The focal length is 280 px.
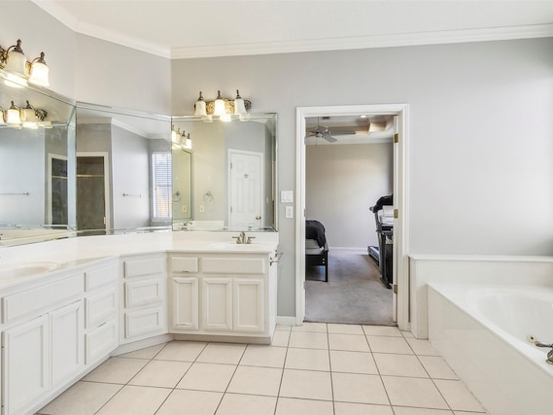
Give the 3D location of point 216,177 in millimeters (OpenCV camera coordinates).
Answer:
(-623, -310, 2901)

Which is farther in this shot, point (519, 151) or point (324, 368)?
point (519, 151)

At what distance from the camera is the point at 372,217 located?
658 centimetres

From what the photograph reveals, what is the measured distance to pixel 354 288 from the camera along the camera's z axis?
13.1 ft

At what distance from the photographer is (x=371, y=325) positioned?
2.83 metres

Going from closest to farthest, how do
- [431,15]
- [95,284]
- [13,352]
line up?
[13,352], [95,284], [431,15]

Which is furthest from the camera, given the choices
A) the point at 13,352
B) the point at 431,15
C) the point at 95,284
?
the point at 431,15

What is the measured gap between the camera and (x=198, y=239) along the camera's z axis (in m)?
2.92

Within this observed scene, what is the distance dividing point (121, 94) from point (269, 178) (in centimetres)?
163

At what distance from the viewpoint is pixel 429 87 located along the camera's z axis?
265cm

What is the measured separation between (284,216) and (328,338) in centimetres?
119

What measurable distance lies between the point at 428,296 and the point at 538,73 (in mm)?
2242

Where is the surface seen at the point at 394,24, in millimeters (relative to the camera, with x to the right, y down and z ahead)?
(1029, -1602, 2479)

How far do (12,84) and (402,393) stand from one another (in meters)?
3.35

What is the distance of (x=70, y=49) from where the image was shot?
2485 mm

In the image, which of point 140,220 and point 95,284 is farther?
point 140,220

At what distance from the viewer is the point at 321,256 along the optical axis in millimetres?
4375

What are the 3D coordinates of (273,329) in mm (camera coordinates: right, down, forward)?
(-29, 1106, 2545)

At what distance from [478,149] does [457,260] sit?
1051mm

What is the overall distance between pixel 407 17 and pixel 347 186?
14.5 feet

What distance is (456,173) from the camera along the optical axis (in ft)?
8.65

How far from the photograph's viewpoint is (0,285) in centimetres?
137
